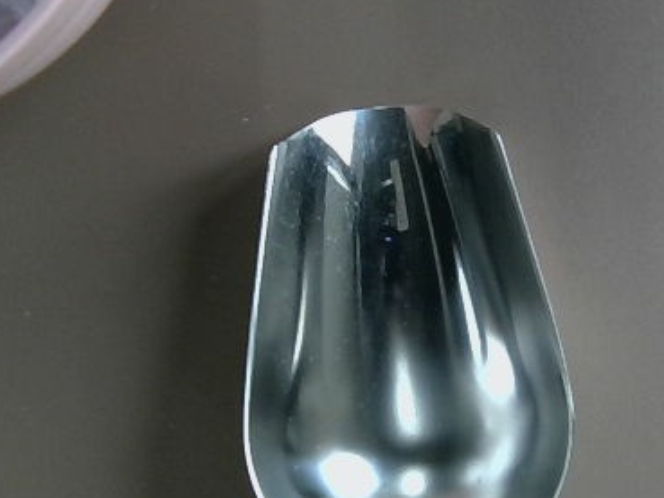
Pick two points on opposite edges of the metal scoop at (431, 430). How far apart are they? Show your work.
Actual size ≈ 9.8 cm
Edges: (245, 430), (569, 430)
Size in pixels = 569 − 245 = 324 px
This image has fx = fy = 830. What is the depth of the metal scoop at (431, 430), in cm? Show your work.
Distance from the camera = focal length × actual size ÷ size in pixels = 830 × 9.8 ÷ 324 = 25.1 cm
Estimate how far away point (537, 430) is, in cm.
25.4
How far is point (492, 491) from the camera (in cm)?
26.0
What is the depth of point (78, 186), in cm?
27.9
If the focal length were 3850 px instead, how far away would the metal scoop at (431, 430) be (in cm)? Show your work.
Distance from the camera = focal length × actual size ÷ size in pixels = 3850 × 9.8 ÷ 324 = 116.5 cm
